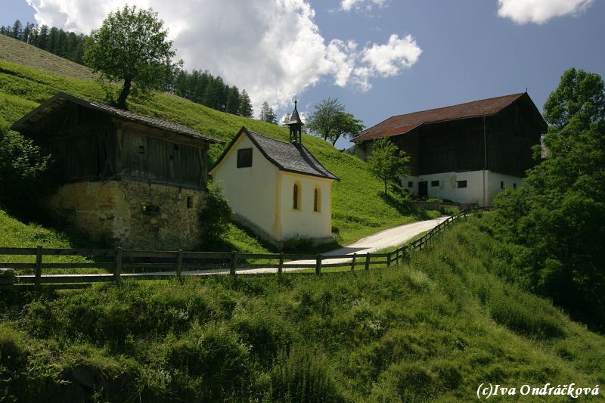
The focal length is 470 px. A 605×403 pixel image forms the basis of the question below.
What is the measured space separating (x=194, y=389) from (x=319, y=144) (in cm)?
5524

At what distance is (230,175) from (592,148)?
21.5 metres

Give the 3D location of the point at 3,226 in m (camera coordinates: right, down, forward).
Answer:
(-10.54, 0.88, 16.50)

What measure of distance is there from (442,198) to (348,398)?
1551 inches

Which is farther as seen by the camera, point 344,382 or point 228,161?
point 228,161

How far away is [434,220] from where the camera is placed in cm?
4034

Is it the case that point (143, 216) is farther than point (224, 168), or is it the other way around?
point (224, 168)

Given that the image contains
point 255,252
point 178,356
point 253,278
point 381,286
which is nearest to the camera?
point 178,356

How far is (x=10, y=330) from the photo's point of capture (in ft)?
29.8

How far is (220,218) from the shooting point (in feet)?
74.3

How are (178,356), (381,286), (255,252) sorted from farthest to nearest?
(255,252)
(381,286)
(178,356)

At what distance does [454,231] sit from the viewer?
29.0 metres

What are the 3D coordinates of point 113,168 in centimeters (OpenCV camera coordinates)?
(-761, -134, 1888)

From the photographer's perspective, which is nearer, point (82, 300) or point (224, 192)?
point (82, 300)

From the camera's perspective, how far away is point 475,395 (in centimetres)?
1316

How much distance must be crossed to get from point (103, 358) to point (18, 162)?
13400mm

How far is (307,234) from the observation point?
92.7ft

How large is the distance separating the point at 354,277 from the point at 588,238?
49.1ft

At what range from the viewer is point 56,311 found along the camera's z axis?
10172 millimetres

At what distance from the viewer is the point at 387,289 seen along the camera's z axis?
17844 mm

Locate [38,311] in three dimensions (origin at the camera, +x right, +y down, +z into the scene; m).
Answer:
(-5.65, 2.34, 10.00)

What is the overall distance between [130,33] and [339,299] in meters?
30.8

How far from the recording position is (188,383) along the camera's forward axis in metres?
10.2
